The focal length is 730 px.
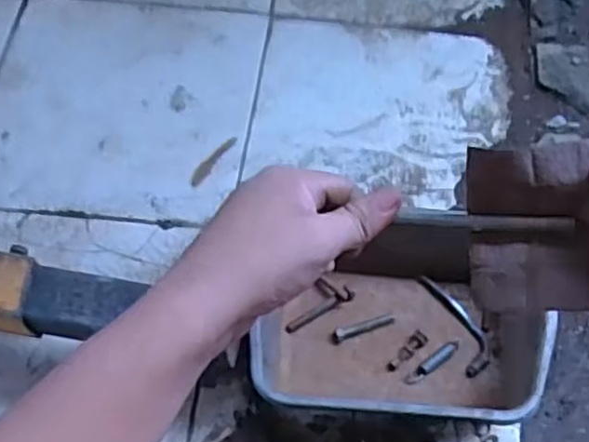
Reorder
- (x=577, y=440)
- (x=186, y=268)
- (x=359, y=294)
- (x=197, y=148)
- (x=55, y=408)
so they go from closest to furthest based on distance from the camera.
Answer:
1. (x=55, y=408)
2. (x=186, y=268)
3. (x=577, y=440)
4. (x=359, y=294)
5. (x=197, y=148)

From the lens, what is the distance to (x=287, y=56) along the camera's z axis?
1.155 m

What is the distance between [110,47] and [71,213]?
11.36 inches

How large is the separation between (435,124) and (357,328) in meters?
0.345

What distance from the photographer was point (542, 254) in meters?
0.394

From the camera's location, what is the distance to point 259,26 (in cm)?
118.2

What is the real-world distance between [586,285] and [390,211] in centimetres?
11.6

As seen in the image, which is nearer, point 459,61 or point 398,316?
point 398,316

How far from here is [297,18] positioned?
1189 mm

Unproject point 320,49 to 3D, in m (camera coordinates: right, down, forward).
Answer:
(0.044, -0.268, 1.158)

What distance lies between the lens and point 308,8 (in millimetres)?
1189

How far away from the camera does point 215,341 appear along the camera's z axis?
0.373m

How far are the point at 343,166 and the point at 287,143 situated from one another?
0.093 m

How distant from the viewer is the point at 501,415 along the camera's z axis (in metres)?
0.763

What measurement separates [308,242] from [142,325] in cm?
9.4

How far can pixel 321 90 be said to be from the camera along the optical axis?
112.2 centimetres

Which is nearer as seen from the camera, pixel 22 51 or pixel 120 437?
pixel 120 437

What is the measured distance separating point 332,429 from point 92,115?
589 mm

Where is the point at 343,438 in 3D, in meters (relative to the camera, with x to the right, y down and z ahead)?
(0.059, 0.255, 0.840)

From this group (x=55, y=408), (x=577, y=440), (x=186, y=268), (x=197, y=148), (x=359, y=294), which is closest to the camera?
(x=55, y=408)

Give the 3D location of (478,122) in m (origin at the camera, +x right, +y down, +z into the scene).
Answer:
(0.275, -0.147, 1.070)

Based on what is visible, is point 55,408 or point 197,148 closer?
point 55,408

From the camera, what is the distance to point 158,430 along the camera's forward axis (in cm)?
37.8
